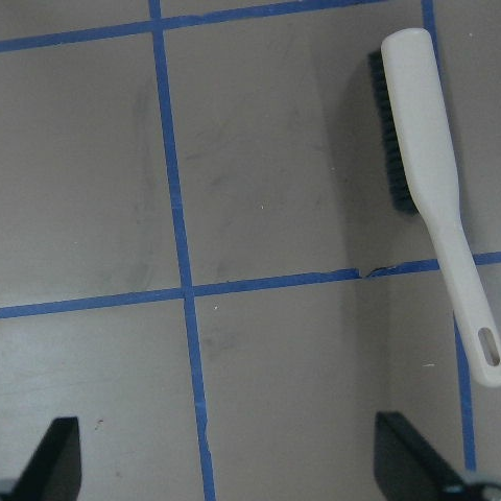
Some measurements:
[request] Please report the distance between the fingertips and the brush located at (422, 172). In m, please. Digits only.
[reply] 0.297
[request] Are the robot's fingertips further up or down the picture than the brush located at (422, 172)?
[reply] down
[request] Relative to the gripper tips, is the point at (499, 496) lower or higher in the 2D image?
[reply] lower
